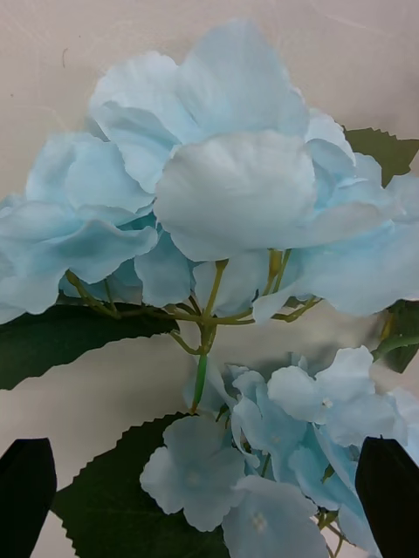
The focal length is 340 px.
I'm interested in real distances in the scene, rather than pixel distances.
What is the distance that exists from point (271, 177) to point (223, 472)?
5.07 inches

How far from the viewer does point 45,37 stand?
12.8 centimetres

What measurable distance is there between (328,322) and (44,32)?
0.192 meters

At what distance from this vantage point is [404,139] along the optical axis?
6.40 inches

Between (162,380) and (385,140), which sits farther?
(162,380)

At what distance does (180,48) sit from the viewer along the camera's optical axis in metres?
0.137

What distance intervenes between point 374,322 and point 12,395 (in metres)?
0.211

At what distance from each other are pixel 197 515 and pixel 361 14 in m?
0.219

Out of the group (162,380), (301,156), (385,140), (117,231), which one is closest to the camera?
(301,156)

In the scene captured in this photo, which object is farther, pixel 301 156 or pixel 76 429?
pixel 76 429

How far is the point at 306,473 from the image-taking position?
0.144 meters

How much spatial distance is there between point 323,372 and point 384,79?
0.471 ft

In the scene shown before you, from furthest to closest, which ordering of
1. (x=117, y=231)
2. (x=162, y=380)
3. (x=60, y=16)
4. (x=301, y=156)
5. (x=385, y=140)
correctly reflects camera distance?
(x=162, y=380) > (x=385, y=140) > (x=60, y=16) > (x=117, y=231) > (x=301, y=156)

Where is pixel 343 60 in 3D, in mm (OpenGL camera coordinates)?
(60, 97, -149)

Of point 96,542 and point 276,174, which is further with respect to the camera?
point 96,542

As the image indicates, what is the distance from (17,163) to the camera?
14.2 centimetres

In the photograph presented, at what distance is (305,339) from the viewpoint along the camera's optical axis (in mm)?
203

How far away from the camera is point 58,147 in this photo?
101 millimetres

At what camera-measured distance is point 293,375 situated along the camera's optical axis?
6.86 inches

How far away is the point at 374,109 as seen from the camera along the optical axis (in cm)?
16.0

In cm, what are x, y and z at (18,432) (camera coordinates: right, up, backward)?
(-10.7, -8.7, -19.2)

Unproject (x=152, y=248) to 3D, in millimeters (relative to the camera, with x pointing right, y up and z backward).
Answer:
(-16, 9, -97)
